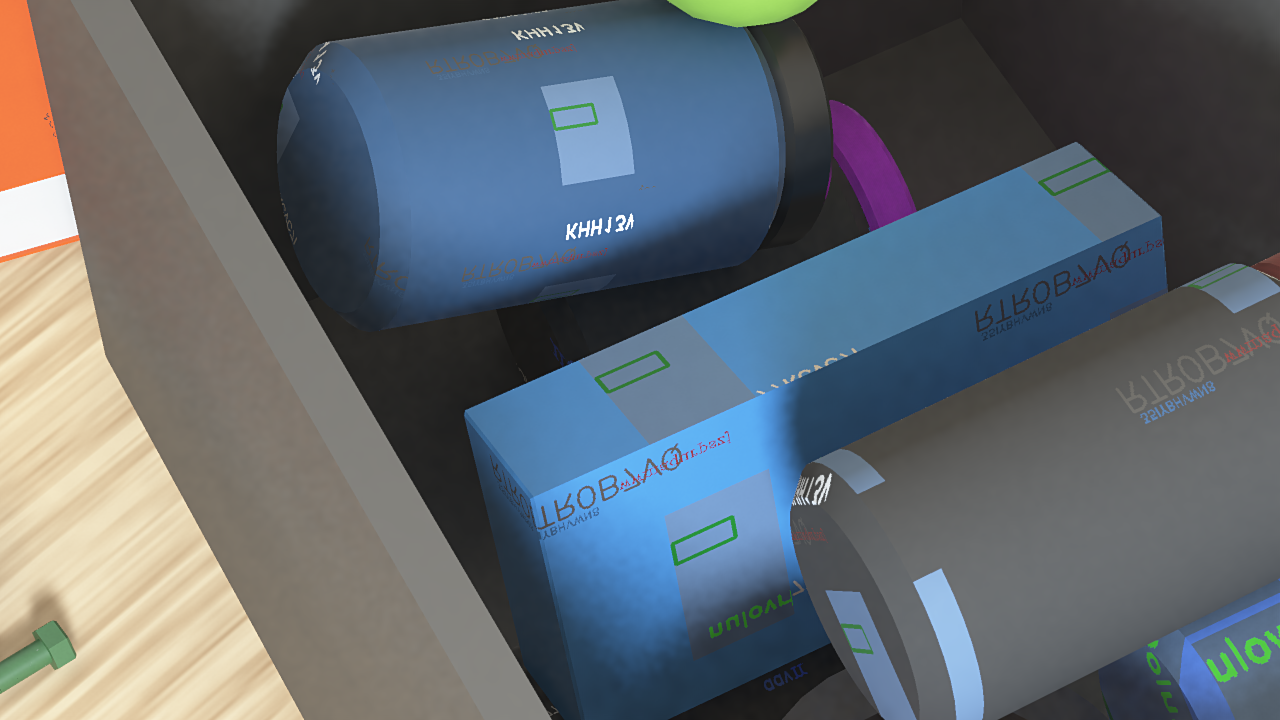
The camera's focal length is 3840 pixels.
> between point 907,706 and point 551,340 which is further from camera
Point 551,340
> Is the box at pixel 753,392 further back in the scene than point 5,390? (Y/N)
N
> Depth to the jar at pixel 546,157, please. Report lengths in millimetres.
Roughly 984 mm
> Not the pixel distance, the real one: how far is point 907,706 from point 185,97, in millimetres?
Roughly 226 mm
> From where this photo was taken, how far away is point 542,369, in millimetres?
Roughly 1099 mm
> depth from camera for point 628,470
Report lengths in millimetres.
Roughly 927 mm
